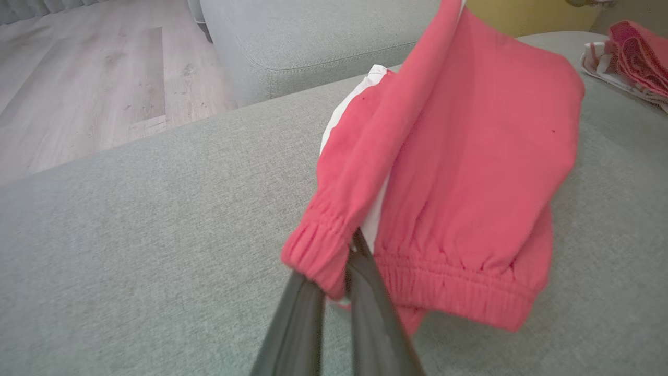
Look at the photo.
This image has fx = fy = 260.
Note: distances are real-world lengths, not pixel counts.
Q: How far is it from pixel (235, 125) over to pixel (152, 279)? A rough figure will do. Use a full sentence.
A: Taking depth into account, pixel (235, 125) and pixel (152, 279) are 0.16 m apart.
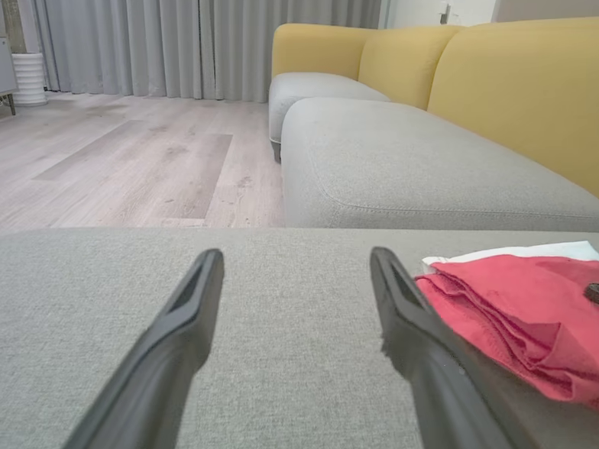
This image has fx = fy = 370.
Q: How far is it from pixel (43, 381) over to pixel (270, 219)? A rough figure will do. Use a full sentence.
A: Taking depth into account, pixel (43, 381) and pixel (270, 219) are 1.05 m apart.
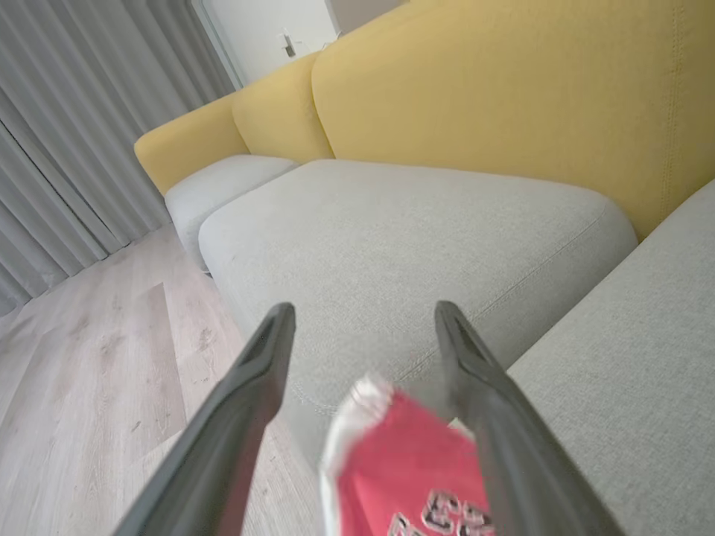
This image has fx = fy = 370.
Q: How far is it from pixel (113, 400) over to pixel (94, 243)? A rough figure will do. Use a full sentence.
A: Taking depth into account, pixel (113, 400) and pixel (94, 243) are 2.15 m apart.
